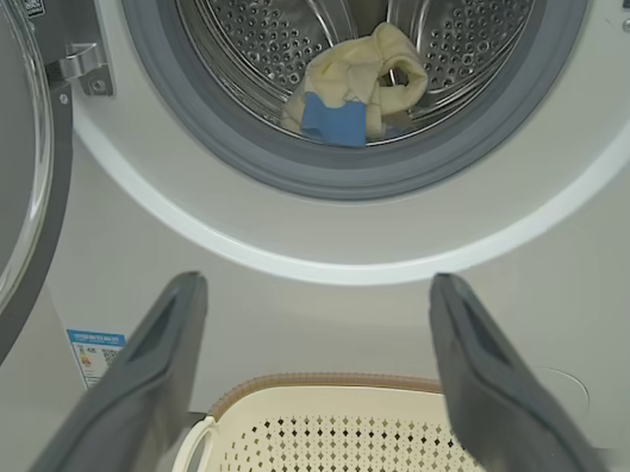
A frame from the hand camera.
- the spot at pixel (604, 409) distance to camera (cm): 56.0
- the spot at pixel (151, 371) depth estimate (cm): 8.4
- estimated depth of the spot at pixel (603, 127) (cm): 41.7
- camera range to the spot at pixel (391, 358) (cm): 56.1
